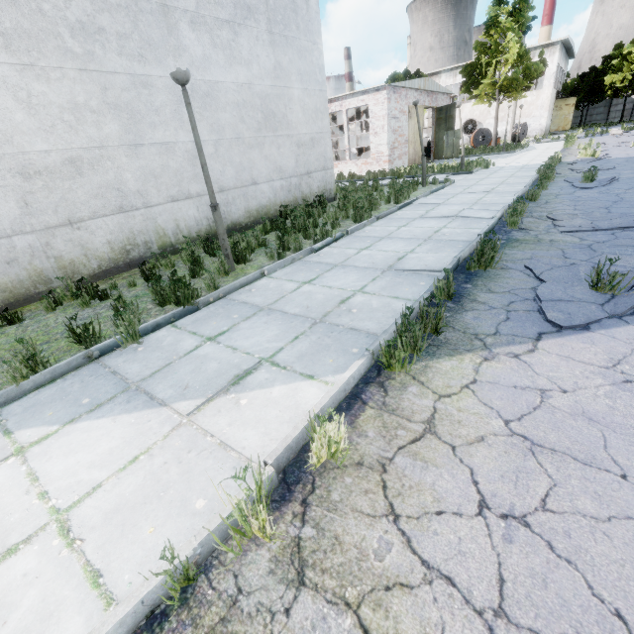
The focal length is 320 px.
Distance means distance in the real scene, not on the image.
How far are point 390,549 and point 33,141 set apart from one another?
835cm

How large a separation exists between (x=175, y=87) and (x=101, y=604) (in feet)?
31.3

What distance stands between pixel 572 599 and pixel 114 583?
2306 millimetres

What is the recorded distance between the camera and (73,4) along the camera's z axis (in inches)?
235

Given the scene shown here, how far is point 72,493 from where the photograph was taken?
228 cm

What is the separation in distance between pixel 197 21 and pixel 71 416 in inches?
374

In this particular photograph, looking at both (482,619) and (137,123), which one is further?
(137,123)

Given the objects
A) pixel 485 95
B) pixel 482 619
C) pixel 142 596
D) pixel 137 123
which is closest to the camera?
pixel 482 619

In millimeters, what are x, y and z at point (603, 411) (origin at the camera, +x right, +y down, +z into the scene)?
(2122, 700, 2346)

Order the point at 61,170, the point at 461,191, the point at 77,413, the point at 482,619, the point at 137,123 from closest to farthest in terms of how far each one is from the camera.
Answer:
the point at 482,619 < the point at 77,413 < the point at 61,170 < the point at 137,123 < the point at 461,191

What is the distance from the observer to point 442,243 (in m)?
6.48

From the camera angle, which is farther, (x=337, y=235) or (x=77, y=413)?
(x=337, y=235)

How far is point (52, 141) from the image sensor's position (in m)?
6.08

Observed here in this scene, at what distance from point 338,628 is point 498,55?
3984cm

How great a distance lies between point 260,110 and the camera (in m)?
9.72

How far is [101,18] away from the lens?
6320 millimetres

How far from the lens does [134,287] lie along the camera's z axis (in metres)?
6.39

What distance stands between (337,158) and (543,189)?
1966 centimetres

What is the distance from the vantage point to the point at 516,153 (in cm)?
2452

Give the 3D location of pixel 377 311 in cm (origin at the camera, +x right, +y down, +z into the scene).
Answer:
(80, -7, 418)

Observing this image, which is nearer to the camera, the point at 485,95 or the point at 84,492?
the point at 84,492

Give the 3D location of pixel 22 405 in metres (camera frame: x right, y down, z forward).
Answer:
(-3.08, 0.93, 3.31)

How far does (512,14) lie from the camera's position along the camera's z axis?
2608cm
